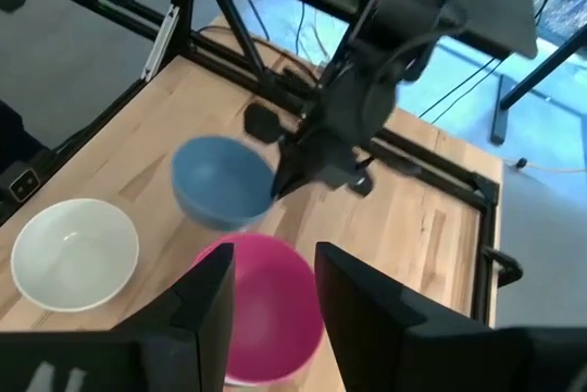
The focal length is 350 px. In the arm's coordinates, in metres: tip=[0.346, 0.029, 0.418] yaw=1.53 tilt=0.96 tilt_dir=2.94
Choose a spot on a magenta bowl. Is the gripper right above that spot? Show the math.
Magenta bowl: pixel (276, 322)
Spot straight below the gripper: (180, 385)
Offset right in the image ≈ 0.085 m
Offset up in the image ≈ 0.048 m
Image right, in the arm's axes = (cos(yaw), sin(yaw)) = (cos(1.53), sin(1.53)) = (0.041, 0.999)
Image up, in the arm's axes = (-sin(yaw), cos(yaw)) = (-0.999, 0.041)
Move = offset right * image right + offset up * image up = 0.085 * (0.041, 0.999) + 0.048 * (-0.999, 0.041) = (-0.044, 0.087) m
New position = tip + move = (0.346, 0.029) + (-0.044, 0.087) = (0.302, 0.116) m
Distance to move = sqrt((-0.044)^2 + 0.087^2) = 0.097 m
Lined up (within 0.02 m)? 0.097 >= 0.02, so no
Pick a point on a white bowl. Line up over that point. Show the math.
White bowl: pixel (73, 261)
Spot straight below the gripper: (180, 385)
Offset right in the image ≈ -0.160 m
Offset up in the image ≈ 0.142 m
Image right, in the arm's axes = (cos(yaw), sin(yaw)) = (cos(1.53), sin(1.53)) = (0.041, 0.999)
Image up, in the arm's axes = (-sin(yaw), cos(yaw)) = (-0.999, 0.041)
Move = offset right * image right + offset up * image up = -0.160 * (0.041, 0.999) + 0.142 * (-0.999, 0.041) = (-0.148, -0.154) m
New position = tip + move = (0.346, 0.029) + (-0.148, -0.154) = (0.198, -0.125) m
Distance to move = sqrt((-0.148)^2 + (-0.154)^2) = 0.214 m
Lined up already (within 0.02 m)? 0.214 >= 0.02, so no
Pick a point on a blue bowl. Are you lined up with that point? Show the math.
Blue bowl: pixel (221, 172)
Spot straight below the gripper: (180, 385)
Offset right in the image ≈ 0.024 m
Offset up in the image ≈ 0.261 m
Image right, in the arm's axes = (cos(yaw), sin(yaw)) = (cos(1.53), sin(1.53)) = (0.041, 0.999)
Image up, in the arm's axes = (-sin(yaw), cos(yaw)) = (-0.999, 0.041)
Move = offset right * image right + offset up * image up = 0.024 * (0.041, 0.999) + 0.261 * (-0.999, 0.041) = (-0.260, 0.035) m
New position = tip + move = (0.346, 0.029) + (-0.260, 0.035) = (0.086, 0.064) m
Distance to move = sqrt((-0.260)^2 + 0.035^2) = 0.262 m
Lined up (within 0.02 m)? 0.262 >= 0.02, so no
